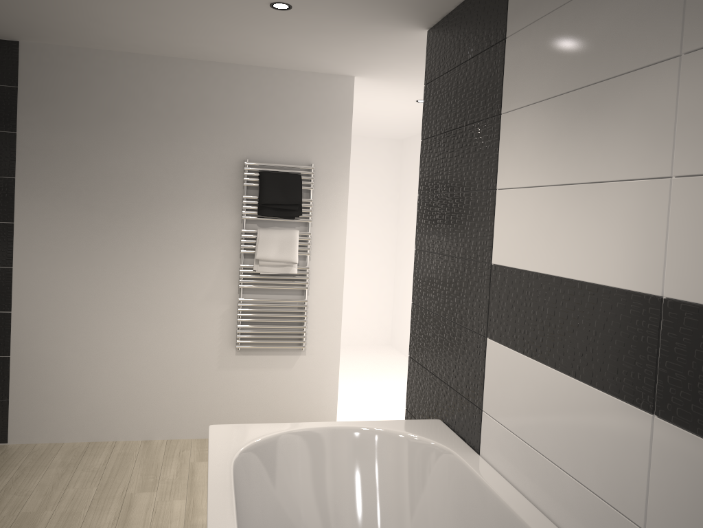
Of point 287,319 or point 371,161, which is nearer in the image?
point 287,319

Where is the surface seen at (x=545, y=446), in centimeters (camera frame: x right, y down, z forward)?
(60, 63, 188)

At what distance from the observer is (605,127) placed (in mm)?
1661

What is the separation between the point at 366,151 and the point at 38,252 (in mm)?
4287

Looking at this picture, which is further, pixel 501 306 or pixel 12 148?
pixel 12 148

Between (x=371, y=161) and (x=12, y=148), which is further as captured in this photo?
(x=371, y=161)

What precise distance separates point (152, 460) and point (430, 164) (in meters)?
2.47

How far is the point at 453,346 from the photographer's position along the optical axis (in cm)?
262

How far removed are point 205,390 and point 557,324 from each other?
9.48ft

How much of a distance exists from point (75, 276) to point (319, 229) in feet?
5.28

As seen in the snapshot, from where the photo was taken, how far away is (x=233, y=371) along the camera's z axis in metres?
4.15

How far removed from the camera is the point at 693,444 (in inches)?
51.9

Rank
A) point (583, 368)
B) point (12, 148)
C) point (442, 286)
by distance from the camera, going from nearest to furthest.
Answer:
1. point (583, 368)
2. point (442, 286)
3. point (12, 148)

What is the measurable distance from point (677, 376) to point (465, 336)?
1.16 meters

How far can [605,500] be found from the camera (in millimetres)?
1593

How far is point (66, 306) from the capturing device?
390cm

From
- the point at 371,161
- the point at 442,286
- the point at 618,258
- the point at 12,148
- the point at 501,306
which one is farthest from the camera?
the point at 371,161

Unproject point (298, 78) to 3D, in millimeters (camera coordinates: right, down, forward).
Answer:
(-358, -1124, 4144)

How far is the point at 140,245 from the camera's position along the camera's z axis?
13.0 ft

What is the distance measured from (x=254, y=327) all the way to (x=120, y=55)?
1963 millimetres

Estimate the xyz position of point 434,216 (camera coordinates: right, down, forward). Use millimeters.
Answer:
(395, -129, 2908)

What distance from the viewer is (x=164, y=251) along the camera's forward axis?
401 cm

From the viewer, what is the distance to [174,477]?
11.5 feet
